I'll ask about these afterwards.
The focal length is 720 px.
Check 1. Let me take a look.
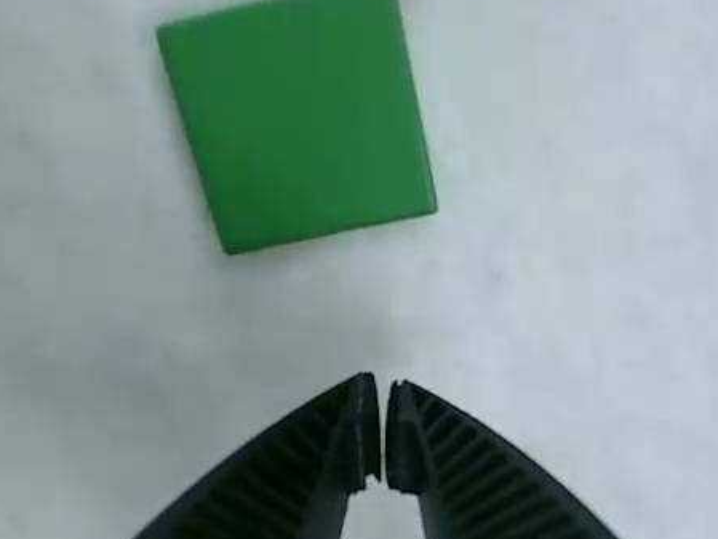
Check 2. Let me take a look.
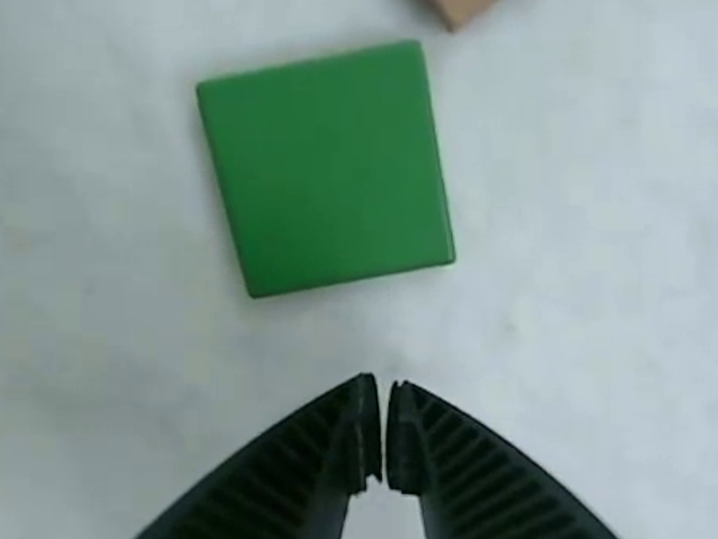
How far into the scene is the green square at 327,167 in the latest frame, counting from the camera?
Approx. 11.5 cm.
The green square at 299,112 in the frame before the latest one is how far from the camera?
Approx. 11.1 cm.
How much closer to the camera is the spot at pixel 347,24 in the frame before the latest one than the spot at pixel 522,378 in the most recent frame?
2.5 cm.
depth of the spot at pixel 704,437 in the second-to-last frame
Approx. 13.0 cm.
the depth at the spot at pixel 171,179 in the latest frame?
Approx. 12.9 cm.
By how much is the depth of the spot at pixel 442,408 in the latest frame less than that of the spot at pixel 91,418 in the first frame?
2.5 cm.
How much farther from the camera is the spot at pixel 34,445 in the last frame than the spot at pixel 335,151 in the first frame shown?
3.2 cm.
